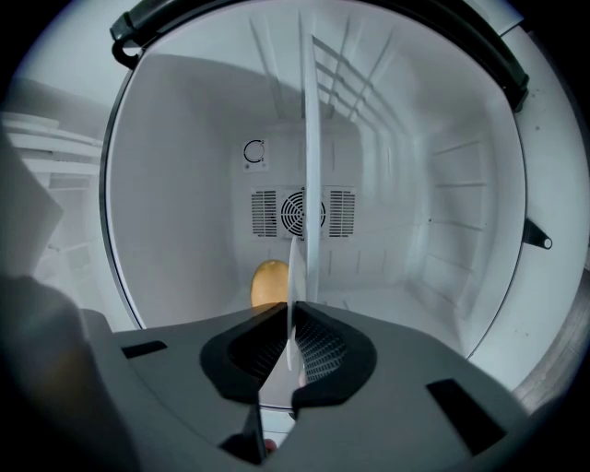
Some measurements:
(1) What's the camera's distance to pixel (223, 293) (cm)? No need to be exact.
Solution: 23 cm
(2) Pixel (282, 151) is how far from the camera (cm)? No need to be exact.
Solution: 23 cm
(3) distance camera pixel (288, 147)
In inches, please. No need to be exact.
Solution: 9 in
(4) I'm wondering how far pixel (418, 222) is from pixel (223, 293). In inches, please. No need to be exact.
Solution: 16 in
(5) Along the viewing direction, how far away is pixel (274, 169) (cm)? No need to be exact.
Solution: 24 cm
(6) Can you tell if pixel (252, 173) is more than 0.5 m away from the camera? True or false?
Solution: false
